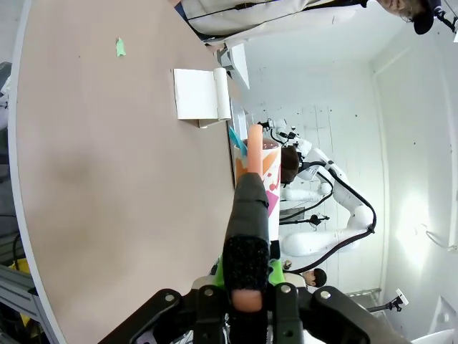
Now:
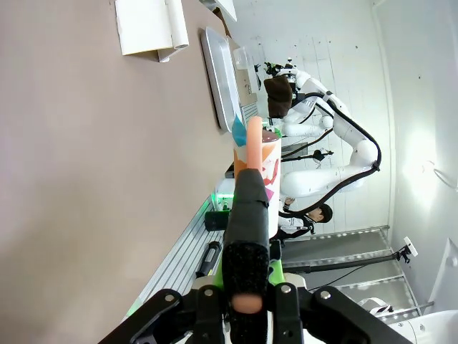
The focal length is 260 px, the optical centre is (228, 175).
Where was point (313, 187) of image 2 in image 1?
[314, 247]
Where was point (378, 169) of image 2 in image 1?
[373, 231]
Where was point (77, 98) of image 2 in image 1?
[149, 151]
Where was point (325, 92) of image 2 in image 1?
[327, 161]
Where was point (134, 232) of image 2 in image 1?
[177, 269]
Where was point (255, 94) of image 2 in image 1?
hidden
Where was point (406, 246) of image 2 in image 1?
[398, 297]
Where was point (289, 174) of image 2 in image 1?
[291, 235]
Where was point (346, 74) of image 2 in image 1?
[344, 142]
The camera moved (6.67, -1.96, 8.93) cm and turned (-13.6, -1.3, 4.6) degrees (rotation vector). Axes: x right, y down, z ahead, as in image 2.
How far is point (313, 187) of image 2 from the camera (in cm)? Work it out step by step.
Same point in image 1: (314, 247)
Lens distortion: too large to triangulate
Estimated depth: about 98.3 cm
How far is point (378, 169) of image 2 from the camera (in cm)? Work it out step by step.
Same point in image 1: (373, 231)
Lens distortion: too large to triangulate
Estimated depth: about 94.1 cm
